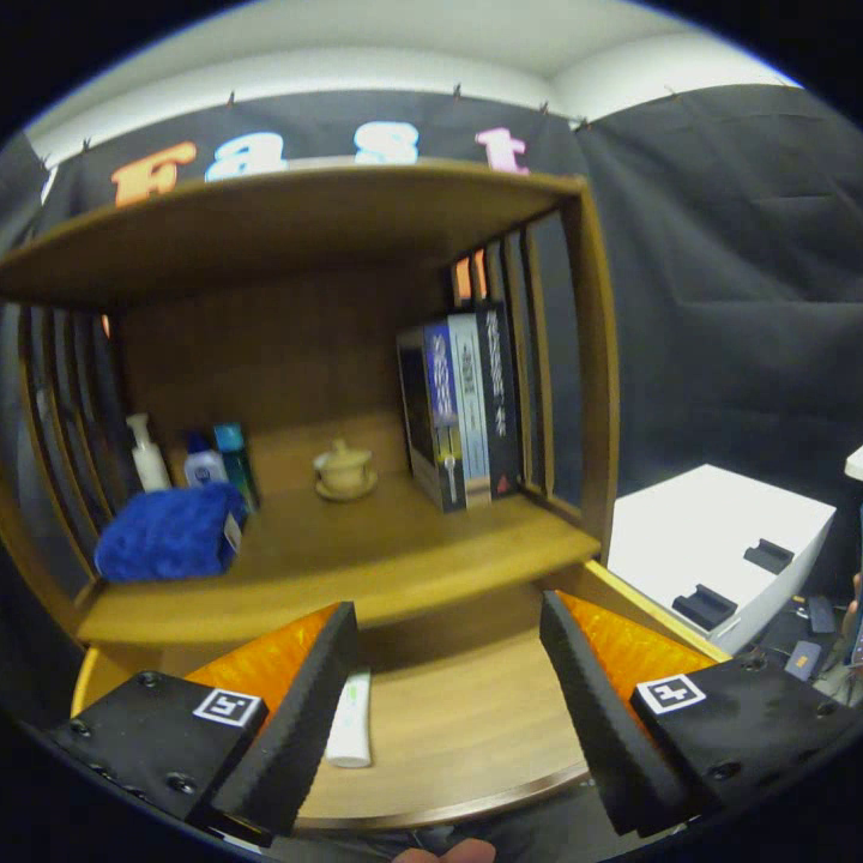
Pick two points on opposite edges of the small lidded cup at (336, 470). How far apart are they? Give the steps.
Actual size ≈ 8.6 cm
Edges: (314, 473), (372, 466)
Size in the image = √((372 - 314)² + (473 - 466)²) = 58 px
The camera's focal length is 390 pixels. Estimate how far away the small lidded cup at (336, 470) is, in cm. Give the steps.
Distance from the camera = focal length · actual size / size in the image = 390 · 8.6 / 58 = 57.8 cm
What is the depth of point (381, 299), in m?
0.599
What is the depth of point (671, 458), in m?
1.225
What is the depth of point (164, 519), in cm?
37.6
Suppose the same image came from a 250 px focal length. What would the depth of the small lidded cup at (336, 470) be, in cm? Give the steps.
Distance from the camera = focal length · actual size / size in the image = 250 · 8.6 / 58 = 37.1 cm
